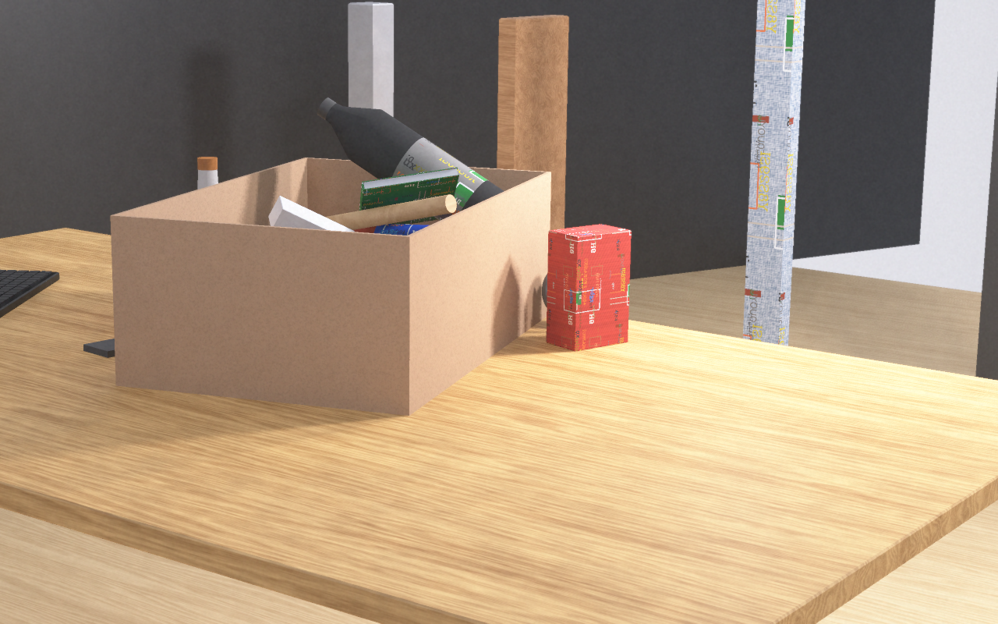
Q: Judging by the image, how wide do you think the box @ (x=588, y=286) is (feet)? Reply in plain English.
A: Looks like 0.4 ft.
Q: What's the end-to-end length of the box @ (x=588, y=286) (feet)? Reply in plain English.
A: My estimate is 0.6 ft.
